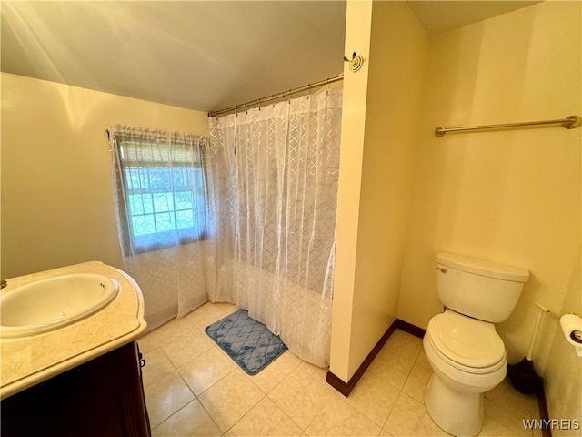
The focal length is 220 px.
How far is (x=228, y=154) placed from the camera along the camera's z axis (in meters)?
1.95

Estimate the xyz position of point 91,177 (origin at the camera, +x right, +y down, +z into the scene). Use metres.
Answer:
(-1.42, -0.29, 1.57)

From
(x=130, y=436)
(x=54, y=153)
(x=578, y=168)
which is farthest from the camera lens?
(x=54, y=153)

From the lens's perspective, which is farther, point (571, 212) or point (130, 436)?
point (571, 212)

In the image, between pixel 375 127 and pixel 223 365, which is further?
pixel 223 365

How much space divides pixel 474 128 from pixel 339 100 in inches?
35.8

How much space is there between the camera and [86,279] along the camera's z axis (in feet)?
3.57

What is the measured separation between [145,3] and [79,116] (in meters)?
0.87

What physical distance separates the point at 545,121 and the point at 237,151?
1.96 m

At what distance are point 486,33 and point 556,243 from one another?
4.30 feet

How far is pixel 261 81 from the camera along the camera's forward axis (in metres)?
1.72

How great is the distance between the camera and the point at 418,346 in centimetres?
176

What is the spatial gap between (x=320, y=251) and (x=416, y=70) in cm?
132

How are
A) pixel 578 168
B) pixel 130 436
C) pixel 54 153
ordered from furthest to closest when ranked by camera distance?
pixel 54 153 > pixel 578 168 > pixel 130 436

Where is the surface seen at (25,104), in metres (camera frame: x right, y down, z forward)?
(-1.56, -0.67, 1.29)

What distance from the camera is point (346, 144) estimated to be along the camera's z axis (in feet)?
3.60

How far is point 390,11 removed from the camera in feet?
3.49

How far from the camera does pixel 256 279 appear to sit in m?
1.93

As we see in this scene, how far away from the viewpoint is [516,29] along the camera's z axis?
4.11 feet

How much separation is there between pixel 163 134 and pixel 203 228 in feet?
2.91

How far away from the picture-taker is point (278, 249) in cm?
170

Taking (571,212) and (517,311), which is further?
(517,311)

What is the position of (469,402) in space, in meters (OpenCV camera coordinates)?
(0.94, 0.97, 1.16)
